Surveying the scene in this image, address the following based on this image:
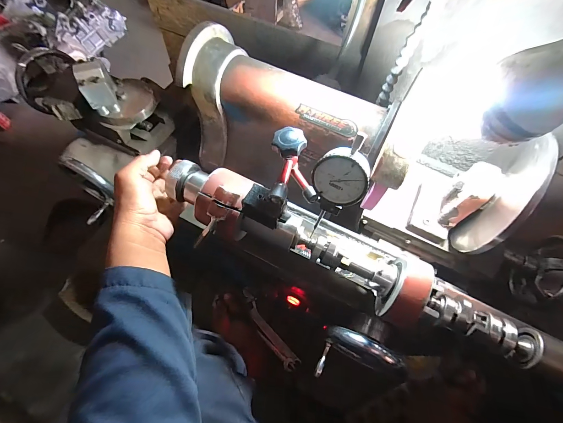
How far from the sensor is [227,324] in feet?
2.623

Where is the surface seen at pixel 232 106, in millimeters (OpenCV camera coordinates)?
(-81, -174, 450)

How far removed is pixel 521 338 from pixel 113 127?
26.88 inches

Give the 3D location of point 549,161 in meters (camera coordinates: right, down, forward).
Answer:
(0.294, -0.055, 0.299)

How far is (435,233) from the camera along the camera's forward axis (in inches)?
17.42

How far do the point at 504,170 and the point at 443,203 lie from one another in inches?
3.69

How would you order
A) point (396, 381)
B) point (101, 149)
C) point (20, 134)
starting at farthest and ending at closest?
point (20, 134)
point (396, 381)
point (101, 149)

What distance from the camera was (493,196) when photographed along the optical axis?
36.1cm

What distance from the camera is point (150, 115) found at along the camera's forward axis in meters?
0.519

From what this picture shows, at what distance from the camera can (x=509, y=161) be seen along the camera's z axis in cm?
36.4

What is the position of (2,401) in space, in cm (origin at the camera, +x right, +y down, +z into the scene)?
(-89.6, 60.9, 87.1)

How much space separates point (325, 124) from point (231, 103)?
0.161m

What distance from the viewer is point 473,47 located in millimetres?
468

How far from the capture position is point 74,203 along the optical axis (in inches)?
42.83

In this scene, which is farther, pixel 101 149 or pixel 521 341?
pixel 101 149

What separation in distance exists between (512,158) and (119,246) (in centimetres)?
50.9

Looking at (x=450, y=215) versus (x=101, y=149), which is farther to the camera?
(x=101, y=149)

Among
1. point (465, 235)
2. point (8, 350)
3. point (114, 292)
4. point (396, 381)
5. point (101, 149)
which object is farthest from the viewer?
point (8, 350)

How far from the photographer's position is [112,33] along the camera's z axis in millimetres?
1435

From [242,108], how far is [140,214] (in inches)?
9.06

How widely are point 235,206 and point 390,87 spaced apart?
28.3cm

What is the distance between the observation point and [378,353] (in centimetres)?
39.6
